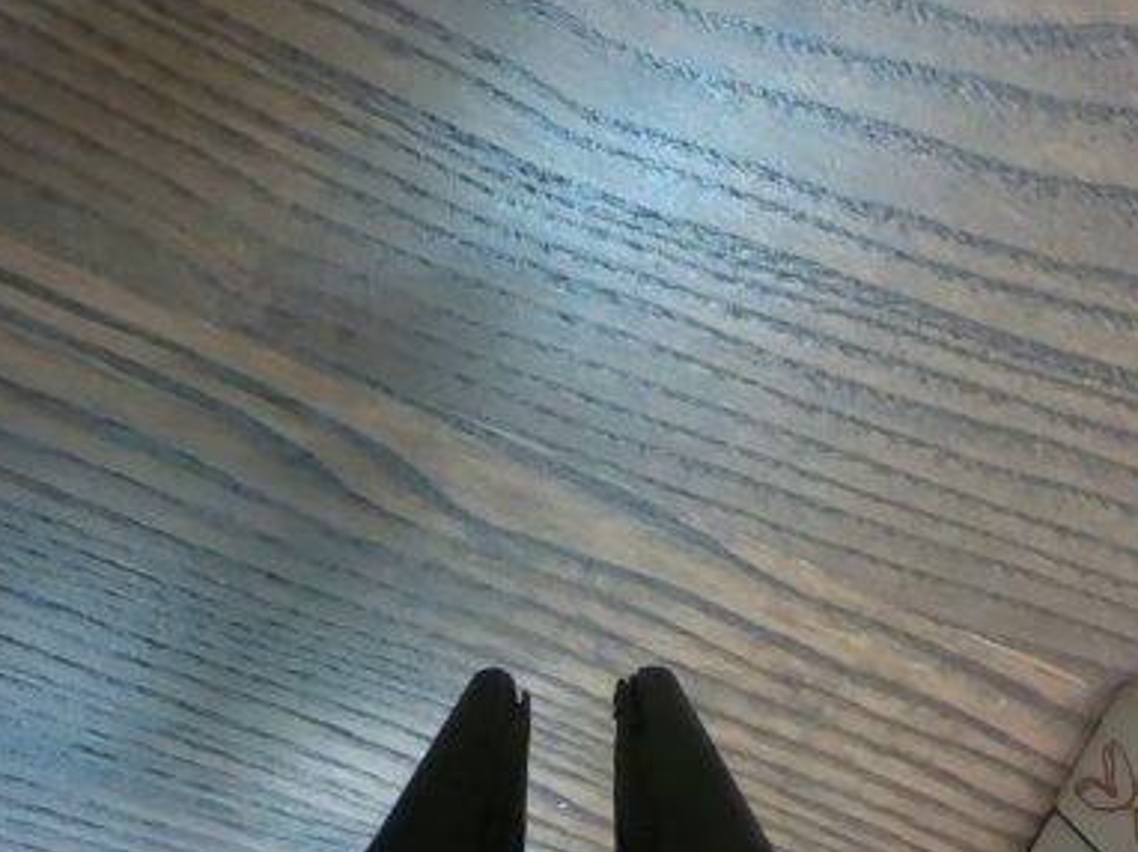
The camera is 144 millimetres above the work surface.
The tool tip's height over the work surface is 62 millimetres.
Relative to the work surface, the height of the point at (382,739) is 0 millimetres.
